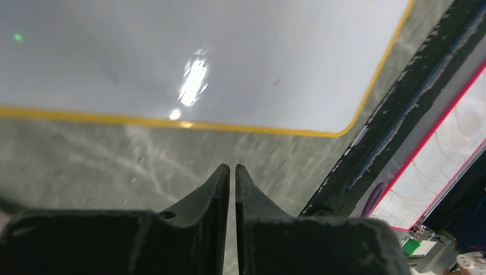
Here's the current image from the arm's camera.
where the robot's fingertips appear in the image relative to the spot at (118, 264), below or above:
above
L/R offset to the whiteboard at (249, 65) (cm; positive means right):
1.1
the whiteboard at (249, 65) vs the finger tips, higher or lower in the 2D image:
higher
